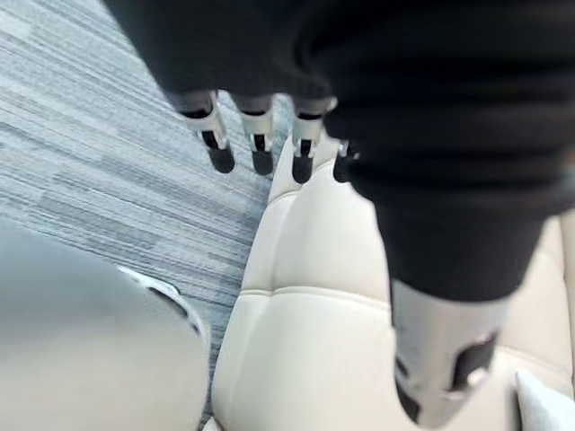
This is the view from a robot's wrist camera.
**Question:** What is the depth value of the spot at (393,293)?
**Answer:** 6.8cm.

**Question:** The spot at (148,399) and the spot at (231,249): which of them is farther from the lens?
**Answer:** The spot at (231,249).

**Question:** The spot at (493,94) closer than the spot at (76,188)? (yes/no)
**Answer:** Yes.

